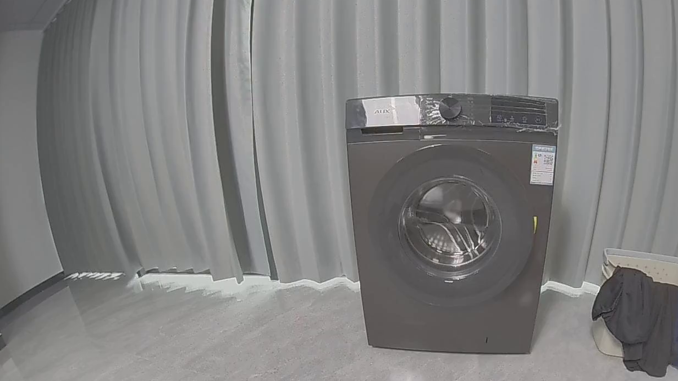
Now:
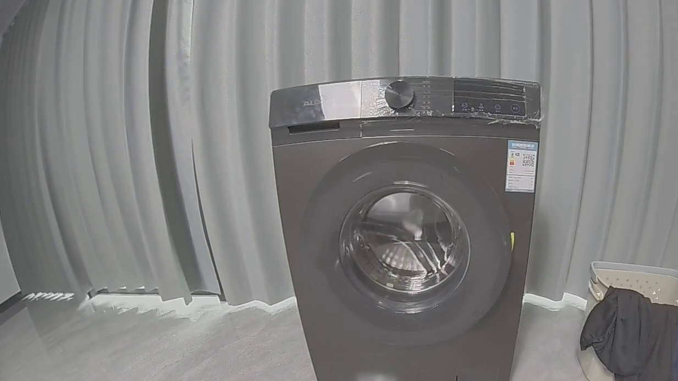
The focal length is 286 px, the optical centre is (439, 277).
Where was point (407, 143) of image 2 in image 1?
[455, 145]
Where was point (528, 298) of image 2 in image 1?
[549, 284]
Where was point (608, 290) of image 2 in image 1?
[616, 268]
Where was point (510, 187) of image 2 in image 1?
[533, 181]
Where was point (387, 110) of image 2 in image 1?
[440, 119]
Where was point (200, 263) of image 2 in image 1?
[252, 247]
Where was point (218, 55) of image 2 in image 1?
[278, 61]
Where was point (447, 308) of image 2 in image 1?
[480, 280]
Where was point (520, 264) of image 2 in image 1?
[540, 245]
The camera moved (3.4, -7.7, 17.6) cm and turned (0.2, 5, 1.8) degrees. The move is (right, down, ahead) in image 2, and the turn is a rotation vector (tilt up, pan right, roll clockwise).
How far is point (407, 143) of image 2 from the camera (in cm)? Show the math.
In image 1: (455, 145)
Lens distortion: too large to triangulate
Depth by eye: about 54.5 cm
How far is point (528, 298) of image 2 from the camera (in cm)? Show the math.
In image 1: (549, 284)
Lens distortion: small
Corrected for the turn = (549, 284) rotated by (-0.2, -5, -1.8) degrees = (521, 282)
Parallax in y = 282 - 298 = -16 px
Pixels from centre = 282 - 277 = 5 px
Depth = (focal length * move down - pixels from centre * move ahead) / parallax = (286 * (-7.7) - 5 * 17.6) / (-16) = (-2202.2 - 88) / (-16) = -2290.2 / (-16) = 143.1 cm
